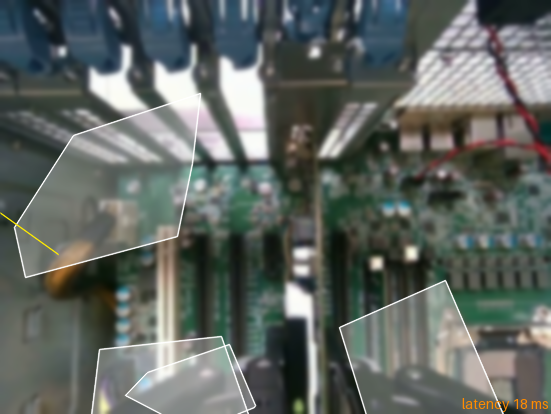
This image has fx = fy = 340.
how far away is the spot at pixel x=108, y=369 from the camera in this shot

191 mm.

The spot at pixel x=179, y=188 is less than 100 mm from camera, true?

No.

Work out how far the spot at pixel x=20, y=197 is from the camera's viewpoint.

141 mm.

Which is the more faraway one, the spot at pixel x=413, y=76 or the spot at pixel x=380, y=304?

The spot at pixel x=380, y=304.

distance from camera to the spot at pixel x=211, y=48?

101 mm.

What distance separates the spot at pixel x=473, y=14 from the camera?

102 mm.

